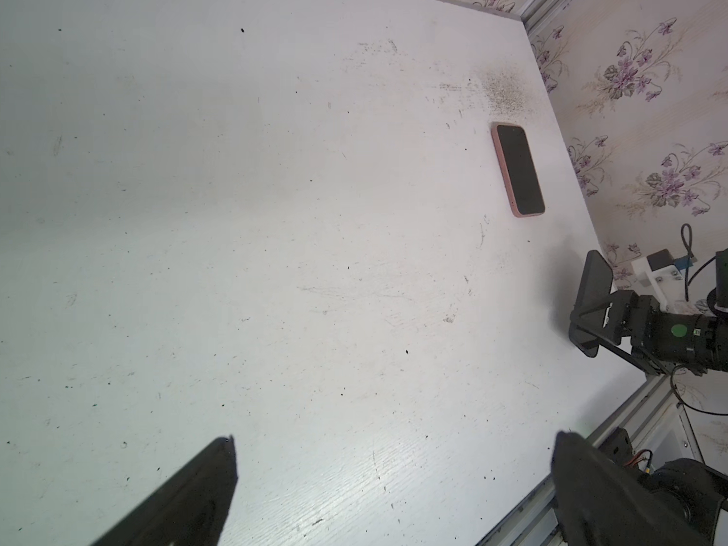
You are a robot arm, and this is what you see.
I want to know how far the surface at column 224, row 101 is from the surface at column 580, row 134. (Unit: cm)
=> 68.7 centimeters
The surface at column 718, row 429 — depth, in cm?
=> 55.5 centimeters
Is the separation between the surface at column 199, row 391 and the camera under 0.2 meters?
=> no
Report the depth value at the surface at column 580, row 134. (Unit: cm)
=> 65.0 centimeters
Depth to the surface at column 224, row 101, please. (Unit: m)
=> 0.354 meters
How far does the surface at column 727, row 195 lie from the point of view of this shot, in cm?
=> 47.9 centimeters
